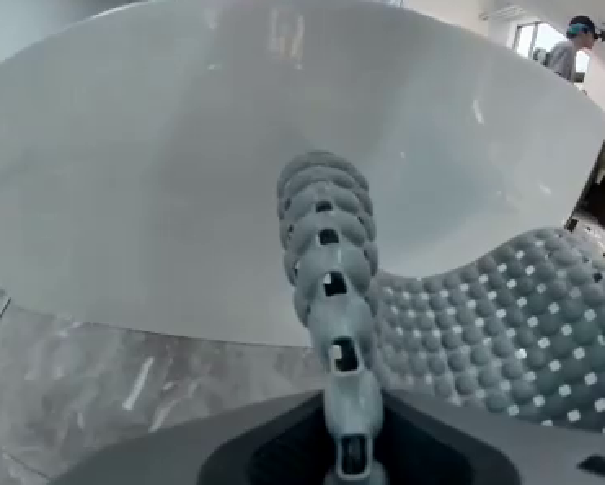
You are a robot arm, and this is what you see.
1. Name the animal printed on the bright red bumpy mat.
The bumpy mat is grey, with no animal print.
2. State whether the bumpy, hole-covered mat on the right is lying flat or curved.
Curved
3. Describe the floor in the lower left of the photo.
It is a grey, mottled, shiny floor that looks like stone or tile.
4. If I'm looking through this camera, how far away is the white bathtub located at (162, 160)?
330 mm.
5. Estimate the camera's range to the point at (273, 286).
426 mm.
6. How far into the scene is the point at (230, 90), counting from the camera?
286 mm.
